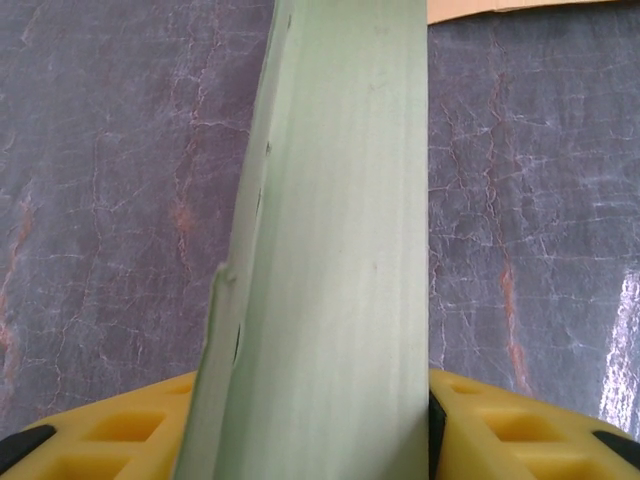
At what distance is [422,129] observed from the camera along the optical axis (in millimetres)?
96

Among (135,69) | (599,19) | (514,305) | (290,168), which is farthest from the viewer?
(135,69)

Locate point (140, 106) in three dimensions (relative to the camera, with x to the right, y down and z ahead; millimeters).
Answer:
(-111, -85, 248)

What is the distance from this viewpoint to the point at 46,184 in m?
0.239

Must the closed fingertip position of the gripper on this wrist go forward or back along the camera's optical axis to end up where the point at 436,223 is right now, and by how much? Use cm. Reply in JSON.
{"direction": "forward", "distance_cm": 10.0}

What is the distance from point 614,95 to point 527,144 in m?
0.052

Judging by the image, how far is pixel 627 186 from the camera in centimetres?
18.4

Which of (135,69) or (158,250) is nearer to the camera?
(158,250)

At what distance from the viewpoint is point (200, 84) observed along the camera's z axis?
0.810 feet

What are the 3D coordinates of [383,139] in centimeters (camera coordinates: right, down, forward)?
(1.6, -2.4, 9.5)

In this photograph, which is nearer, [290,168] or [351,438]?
[351,438]

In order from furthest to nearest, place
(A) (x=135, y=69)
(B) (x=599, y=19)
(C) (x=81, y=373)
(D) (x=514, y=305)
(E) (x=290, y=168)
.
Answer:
(A) (x=135, y=69) > (B) (x=599, y=19) > (C) (x=81, y=373) > (D) (x=514, y=305) > (E) (x=290, y=168)

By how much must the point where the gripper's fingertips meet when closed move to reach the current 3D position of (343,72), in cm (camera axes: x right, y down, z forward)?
(0.6, -7.9, 1.0)

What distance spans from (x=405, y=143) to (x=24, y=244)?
234 millimetres

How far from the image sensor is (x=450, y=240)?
189mm

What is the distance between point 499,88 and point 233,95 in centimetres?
15.3

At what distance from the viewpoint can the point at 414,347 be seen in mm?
77

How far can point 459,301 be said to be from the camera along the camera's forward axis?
18.0 centimetres

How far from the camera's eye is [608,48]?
0.687 feet

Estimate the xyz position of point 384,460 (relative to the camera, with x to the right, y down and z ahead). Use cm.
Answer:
(1.2, 3.8, 6.8)

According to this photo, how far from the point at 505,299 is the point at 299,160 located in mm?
133

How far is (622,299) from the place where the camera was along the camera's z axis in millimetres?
169

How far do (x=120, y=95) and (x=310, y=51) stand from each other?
20.0 cm

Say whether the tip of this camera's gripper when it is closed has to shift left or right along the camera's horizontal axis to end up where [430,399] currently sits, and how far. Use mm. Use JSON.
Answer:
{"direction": "right", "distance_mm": 21}

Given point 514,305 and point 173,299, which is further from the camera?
point 173,299

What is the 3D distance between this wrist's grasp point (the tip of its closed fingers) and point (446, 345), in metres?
0.099
